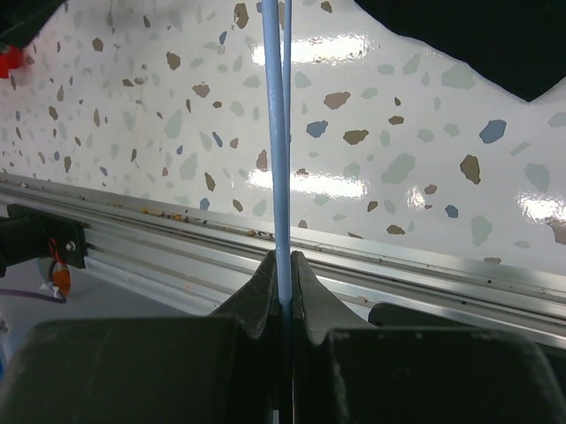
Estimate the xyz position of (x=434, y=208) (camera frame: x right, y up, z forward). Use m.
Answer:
(0.102, 0.006, 0.244)

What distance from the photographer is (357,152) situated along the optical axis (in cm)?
26.1

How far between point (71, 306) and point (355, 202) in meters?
0.518

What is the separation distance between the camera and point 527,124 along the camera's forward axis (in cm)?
20.5

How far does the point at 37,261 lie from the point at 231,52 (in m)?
0.505

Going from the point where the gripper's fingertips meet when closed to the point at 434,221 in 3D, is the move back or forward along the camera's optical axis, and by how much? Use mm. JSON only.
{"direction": "forward", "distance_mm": 96}

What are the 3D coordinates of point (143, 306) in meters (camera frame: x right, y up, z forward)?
(-0.190, -0.115, 0.450)

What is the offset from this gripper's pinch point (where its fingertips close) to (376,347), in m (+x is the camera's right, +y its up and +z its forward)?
(0.009, 0.006, -0.117)

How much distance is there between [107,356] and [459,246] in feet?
0.819

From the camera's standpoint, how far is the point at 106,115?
39.7cm

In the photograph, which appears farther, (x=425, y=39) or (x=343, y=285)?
(x=343, y=285)

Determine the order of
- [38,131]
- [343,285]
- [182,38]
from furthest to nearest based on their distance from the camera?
[38,131], [182,38], [343,285]

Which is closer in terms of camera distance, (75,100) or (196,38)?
(196,38)

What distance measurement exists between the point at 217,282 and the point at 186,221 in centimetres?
7.4

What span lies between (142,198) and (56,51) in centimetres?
21.2

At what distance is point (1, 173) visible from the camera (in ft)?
1.880

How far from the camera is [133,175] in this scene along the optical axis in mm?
400

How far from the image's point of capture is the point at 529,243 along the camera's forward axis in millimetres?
220

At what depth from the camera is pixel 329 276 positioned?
29.9 cm

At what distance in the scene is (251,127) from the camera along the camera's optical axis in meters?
0.303

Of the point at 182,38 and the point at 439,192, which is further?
the point at 182,38

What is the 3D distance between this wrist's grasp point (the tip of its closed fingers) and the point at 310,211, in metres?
0.148

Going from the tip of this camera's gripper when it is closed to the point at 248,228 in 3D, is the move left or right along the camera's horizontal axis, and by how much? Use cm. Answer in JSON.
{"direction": "left", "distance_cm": 3.8}

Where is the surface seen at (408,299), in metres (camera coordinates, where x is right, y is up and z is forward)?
(0.091, -0.064, 0.268)

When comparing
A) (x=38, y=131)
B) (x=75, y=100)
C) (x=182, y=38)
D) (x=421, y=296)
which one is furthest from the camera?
(x=38, y=131)

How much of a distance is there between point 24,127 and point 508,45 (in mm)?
593

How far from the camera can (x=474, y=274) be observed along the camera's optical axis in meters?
0.243
